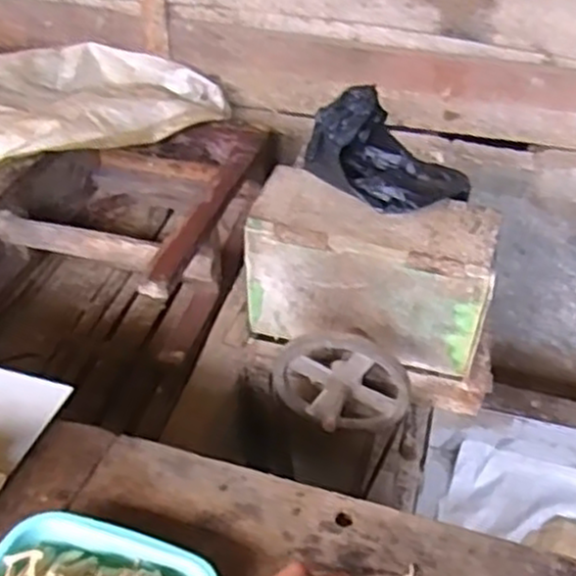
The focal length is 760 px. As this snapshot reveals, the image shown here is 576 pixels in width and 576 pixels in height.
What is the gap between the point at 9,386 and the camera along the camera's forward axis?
92.5cm

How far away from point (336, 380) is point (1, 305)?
0.768m

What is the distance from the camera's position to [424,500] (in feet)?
5.643

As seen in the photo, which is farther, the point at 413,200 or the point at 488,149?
the point at 488,149

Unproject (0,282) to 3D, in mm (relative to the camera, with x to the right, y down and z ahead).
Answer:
(-554, -9, 1553)

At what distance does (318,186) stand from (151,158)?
74.8cm

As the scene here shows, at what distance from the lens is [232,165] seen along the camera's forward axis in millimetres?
1524

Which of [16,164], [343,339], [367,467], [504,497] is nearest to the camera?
[343,339]

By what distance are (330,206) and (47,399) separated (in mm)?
446

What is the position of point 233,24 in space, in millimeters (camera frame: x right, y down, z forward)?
(-118, -597, 1761)

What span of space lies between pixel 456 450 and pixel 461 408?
0.673 m

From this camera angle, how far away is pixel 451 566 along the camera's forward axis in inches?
29.35

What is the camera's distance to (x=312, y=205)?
107.4 cm

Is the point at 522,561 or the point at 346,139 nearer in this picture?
the point at 522,561

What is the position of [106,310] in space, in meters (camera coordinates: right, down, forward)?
(-0.361, 0.046, 1.580)

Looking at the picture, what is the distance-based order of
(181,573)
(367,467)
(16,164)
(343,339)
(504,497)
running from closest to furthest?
(181,573) < (343,339) < (367,467) < (16,164) < (504,497)

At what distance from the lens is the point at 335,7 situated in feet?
5.465

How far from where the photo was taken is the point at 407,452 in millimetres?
1220

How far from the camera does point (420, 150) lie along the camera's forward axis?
1.786 metres

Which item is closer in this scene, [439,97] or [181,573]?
[181,573]

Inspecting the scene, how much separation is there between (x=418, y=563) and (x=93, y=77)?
1449 millimetres

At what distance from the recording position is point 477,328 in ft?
3.530

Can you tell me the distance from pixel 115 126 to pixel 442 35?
2.372 ft
